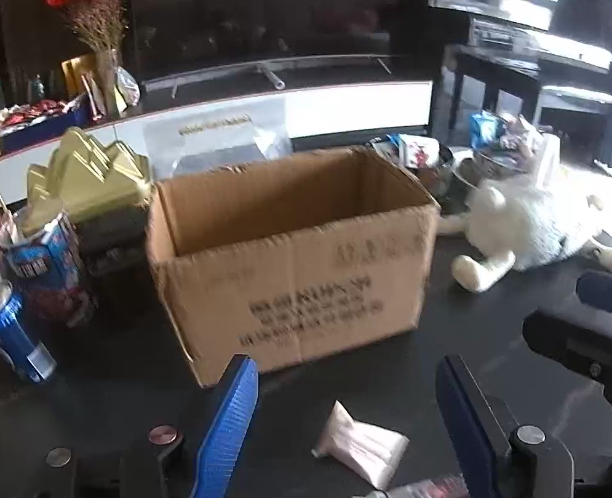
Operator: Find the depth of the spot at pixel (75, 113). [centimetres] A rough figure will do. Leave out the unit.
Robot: 116
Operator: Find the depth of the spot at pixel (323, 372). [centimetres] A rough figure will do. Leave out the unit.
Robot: 35
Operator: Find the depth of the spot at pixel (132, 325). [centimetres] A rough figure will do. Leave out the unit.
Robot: 41
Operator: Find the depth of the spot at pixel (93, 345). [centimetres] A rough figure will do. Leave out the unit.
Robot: 38
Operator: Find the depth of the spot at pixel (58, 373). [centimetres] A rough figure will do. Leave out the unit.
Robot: 35
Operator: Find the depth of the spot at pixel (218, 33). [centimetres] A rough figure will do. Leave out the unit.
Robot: 139
